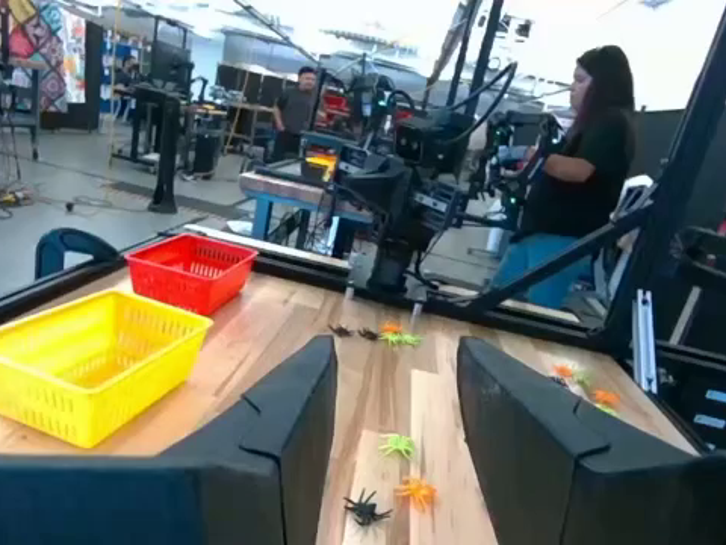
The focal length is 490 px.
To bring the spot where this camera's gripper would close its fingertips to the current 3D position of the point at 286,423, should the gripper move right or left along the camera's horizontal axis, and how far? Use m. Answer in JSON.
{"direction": "left", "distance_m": 0.019}

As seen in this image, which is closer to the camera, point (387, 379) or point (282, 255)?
point (387, 379)

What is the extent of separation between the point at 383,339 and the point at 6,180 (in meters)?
4.61

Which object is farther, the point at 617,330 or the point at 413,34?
the point at 413,34

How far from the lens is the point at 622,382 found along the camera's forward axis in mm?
668

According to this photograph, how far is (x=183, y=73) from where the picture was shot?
4610mm

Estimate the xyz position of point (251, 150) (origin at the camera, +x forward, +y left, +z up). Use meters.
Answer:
(4.935, 1.122, 1.224)

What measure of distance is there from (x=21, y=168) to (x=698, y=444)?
5.38 m

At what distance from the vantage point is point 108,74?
497.9 cm

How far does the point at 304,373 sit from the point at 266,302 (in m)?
0.60

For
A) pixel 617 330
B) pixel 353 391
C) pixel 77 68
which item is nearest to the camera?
pixel 353 391

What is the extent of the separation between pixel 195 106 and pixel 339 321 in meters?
4.59

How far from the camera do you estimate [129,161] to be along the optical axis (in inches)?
216.70

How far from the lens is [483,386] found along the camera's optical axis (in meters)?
0.09

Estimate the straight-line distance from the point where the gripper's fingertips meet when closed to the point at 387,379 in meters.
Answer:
0.44

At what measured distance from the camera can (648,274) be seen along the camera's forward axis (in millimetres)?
718

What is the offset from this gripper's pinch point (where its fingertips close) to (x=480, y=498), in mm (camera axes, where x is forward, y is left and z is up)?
(273, -83, -158)

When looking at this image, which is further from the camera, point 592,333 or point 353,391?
point 592,333

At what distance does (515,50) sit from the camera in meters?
4.21

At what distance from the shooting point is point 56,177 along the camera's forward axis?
4.48 meters

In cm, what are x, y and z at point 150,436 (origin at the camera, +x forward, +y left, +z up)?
(36.8, 16.2, -12.5)

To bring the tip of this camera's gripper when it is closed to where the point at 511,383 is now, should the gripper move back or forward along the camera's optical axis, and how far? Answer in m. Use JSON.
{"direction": "back", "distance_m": 0.029}

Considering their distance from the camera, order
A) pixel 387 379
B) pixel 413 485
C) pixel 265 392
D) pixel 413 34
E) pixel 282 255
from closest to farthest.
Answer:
pixel 265 392 < pixel 413 485 < pixel 387 379 < pixel 282 255 < pixel 413 34

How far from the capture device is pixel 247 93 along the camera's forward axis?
4.69m

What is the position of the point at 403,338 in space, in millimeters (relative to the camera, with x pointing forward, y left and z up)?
(656, -53, -88)

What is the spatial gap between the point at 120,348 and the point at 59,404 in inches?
5.61

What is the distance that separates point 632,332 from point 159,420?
2.179ft
